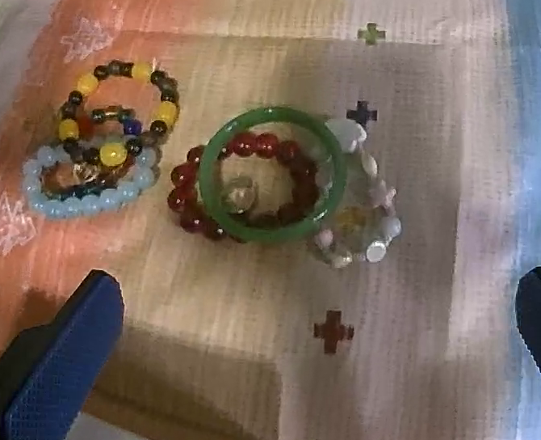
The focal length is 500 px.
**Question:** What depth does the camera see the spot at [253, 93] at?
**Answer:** 0.270 m.

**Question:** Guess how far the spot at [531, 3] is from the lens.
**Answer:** Roughly 0.256 m from the viewpoint.

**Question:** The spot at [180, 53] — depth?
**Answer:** The depth is 0.289 m.

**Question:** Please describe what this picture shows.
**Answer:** Several beaded bracelets and a smooth green bangle lie on a multicolored cloth with small cross motifs, with dark blue gripper fingers visible at the left and right edges.

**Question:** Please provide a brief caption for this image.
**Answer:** Colorful bracelets on a patterned cloth

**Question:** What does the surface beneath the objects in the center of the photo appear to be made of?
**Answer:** It appears to be made of woven fabric.

